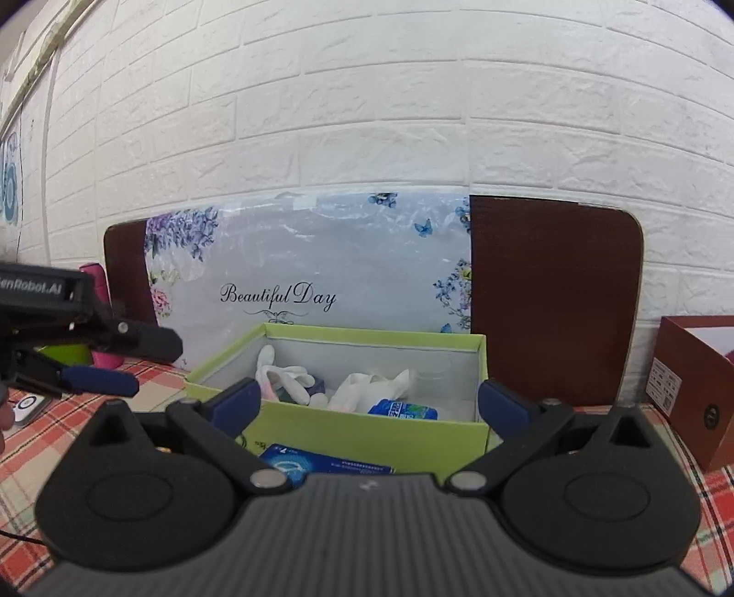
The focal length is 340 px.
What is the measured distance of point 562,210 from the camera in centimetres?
31.1

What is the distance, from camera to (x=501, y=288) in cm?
34.8

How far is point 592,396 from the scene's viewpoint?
34.3cm

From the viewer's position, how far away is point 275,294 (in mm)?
420

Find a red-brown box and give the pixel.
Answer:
[692, 385]

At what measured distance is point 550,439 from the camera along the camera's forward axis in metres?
0.068

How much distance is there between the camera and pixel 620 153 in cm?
29.0

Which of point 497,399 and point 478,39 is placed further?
point 478,39

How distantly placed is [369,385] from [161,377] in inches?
13.70

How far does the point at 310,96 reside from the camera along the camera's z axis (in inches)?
14.43

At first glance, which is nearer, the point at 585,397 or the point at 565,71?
the point at 565,71

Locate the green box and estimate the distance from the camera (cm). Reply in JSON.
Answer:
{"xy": [349, 436], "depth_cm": 24.6}

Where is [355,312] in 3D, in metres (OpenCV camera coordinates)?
(-0.014, 0.018, 0.396)

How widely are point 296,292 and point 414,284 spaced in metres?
0.144

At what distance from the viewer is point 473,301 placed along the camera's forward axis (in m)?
0.359

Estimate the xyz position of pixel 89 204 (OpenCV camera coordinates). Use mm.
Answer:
(-586, -196, 521)

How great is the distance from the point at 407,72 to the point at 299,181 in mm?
188

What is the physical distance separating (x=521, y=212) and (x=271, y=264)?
0.296 metres

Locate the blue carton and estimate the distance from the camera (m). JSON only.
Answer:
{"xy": [321, 463], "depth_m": 0.250}

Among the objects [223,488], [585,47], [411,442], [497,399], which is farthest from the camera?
[585,47]
